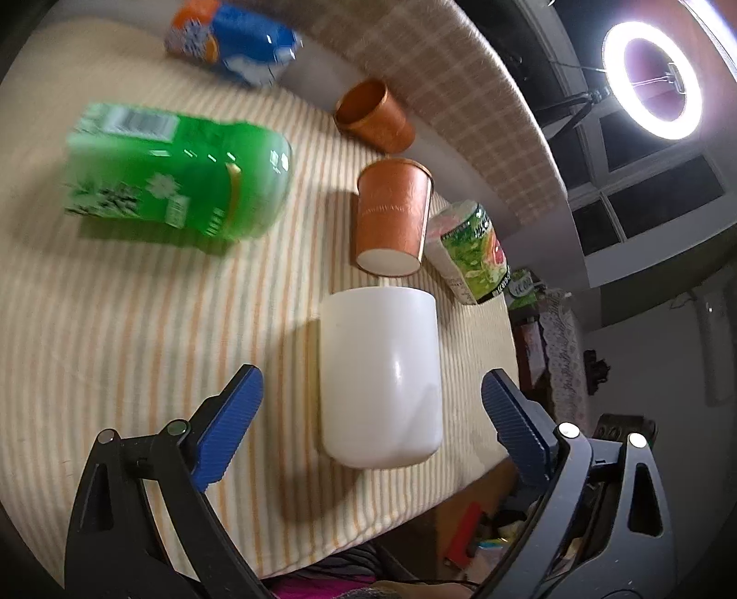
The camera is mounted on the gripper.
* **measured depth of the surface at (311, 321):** 7.4 inches
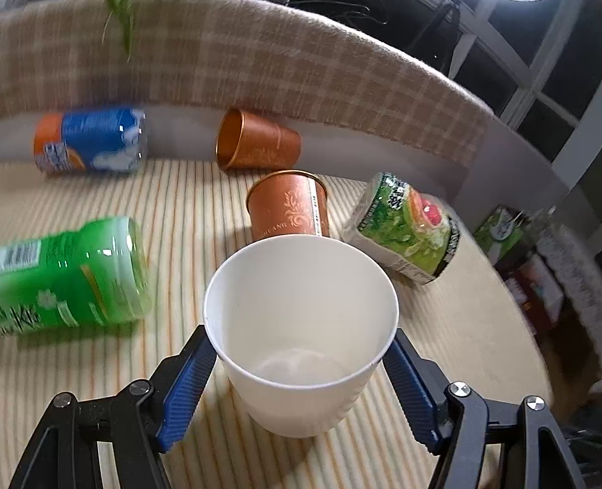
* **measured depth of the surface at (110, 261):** 4.9 inches
